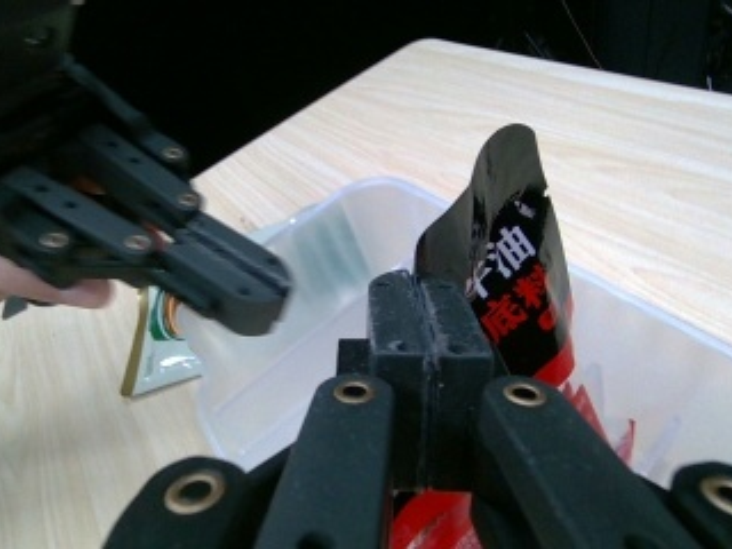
estimated 3D distance, point column 309, row 193 to point column 314, row 321: 179 mm.
point column 28, row 232 observed depth: 146 mm.
point column 339, row 172 compared to point column 536, row 213, nearer: Point column 536, row 213.
